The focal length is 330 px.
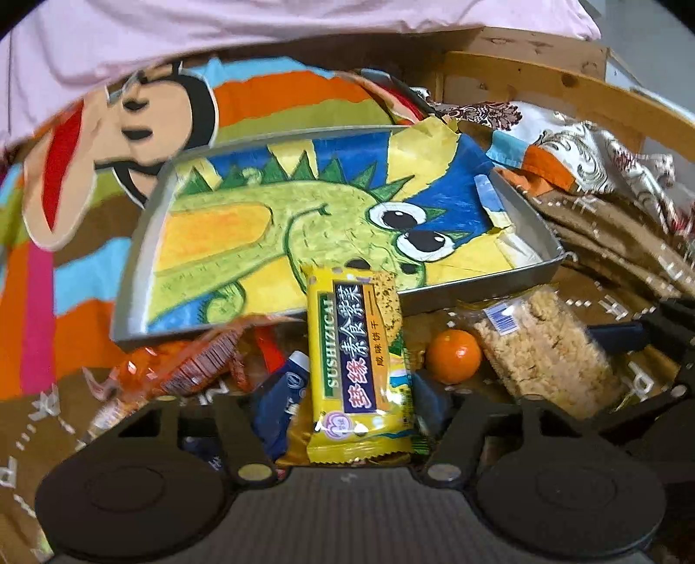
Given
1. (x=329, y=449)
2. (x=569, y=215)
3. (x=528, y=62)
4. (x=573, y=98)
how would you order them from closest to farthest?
(x=329, y=449) → (x=569, y=215) → (x=573, y=98) → (x=528, y=62)

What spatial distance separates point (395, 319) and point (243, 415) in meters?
0.103

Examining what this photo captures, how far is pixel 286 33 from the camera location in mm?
408

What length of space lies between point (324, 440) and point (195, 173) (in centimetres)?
34.4

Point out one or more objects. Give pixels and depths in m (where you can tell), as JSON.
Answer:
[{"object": "orange-red packet", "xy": [191, 368], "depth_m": 0.157}, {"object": "metal tray", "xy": [477, 295], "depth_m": 0.221}, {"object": "blue packet", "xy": [282, 399]}, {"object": "yellow cracker pack", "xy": [355, 368], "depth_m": 0.150}]

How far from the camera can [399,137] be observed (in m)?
0.365

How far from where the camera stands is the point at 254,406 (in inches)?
3.75

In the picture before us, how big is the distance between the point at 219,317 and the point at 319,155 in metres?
0.238

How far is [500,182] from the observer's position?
0.955 feet

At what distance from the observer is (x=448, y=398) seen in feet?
0.338

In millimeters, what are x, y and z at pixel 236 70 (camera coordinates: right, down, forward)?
(-177, -360, 385)

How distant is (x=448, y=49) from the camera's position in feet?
1.637

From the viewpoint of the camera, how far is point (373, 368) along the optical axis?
15.1 cm

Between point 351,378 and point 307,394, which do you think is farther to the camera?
point 307,394

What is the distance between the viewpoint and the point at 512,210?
0.916ft

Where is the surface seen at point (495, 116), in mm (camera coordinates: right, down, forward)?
(217, -277, 387)

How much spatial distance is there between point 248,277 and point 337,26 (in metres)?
0.501

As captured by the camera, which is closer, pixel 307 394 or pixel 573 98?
pixel 307 394
